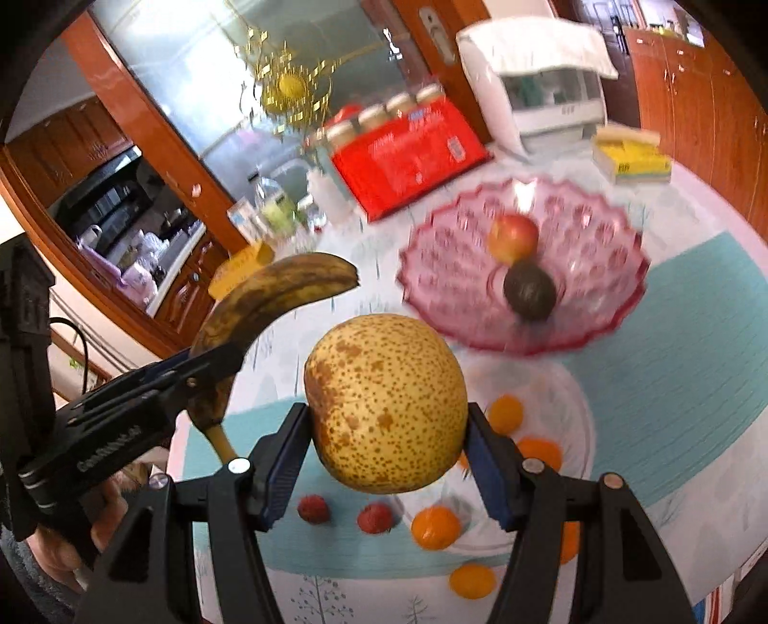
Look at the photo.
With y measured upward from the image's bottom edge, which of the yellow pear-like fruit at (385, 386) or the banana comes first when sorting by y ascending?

the yellow pear-like fruit

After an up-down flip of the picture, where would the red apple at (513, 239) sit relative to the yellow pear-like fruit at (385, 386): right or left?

right

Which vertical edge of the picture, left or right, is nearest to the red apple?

right

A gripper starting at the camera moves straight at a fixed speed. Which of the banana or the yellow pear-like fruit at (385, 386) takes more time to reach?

the banana

